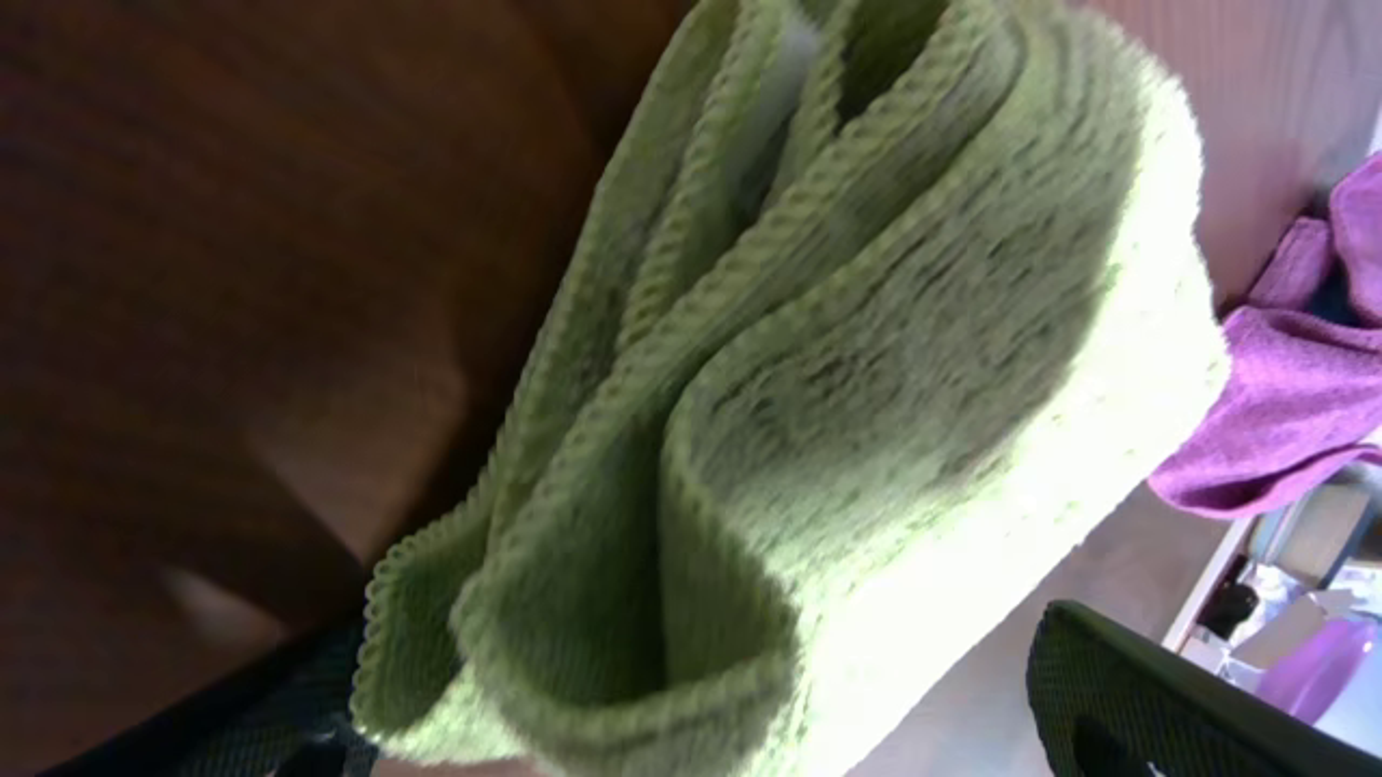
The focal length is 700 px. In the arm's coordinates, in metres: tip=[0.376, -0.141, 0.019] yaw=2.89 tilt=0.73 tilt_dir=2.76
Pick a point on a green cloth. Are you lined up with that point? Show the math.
Green cloth: pixel (875, 363)
Spot straight below the gripper: (568, 523)
Offset right in the image ≈ 0.020 m
Offset up in the image ≈ 0.039 m
Image right, in the arm's axes = (cos(yaw), sin(yaw)) = (cos(2.89), sin(2.89)) = (-0.969, 0.249)
Image up, in the arm's axes = (-sin(yaw), cos(yaw)) = (-0.249, -0.969)
Move = offset right · image right + offset up · image up = 0.020 · (-0.969, 0.249) + 0.039 · (-0.249, -0.969) = (-0.029, -0.033) m
Goal = tip + move = (0.376, -0.141) + (-0.029, -0.033) = (0.347, -0.174) m
Distance to move = √((-0.029)² + (-0.033)²) = 0.044 m
Lined up (within 0.02 m)? 0.044 ≥ 0.02, so no
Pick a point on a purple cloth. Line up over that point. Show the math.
Purple cloth: pixel (1292, 417)
Spot straight below the gripper: (568, 523)
Offset right in the image ≈ 0.422 m
Offset up in the image ≈ -0.132 m, after correcting for the viewing angle (in raw pixels, the point is above the landing spot)
Image right, in the arm's axes = (cos(yaw), sin(yaw)) = (cos(2.89), sin(2.89)) = (-0.969, 0.249)
Image up, in the arm's axes = (-sin(yaw), cos(yaw)) = (-0.249, -0.969)
Move = offset right · image right + offset up · image up = 0.422 · (-0.969, 0.249) + (-0.132) · (-0.249, -0.969) = (-0.376, 0.233) m
Goal = tip + move = (0.376, -0.141) + (-0.376, 0.233) = (0.000, 0.092) m
Distance to move = √((-0.376)² + 0.233²) = 0.442 m
Lined up before the move (within 0.02 m)? 0.442 ≥ 0.02, so no
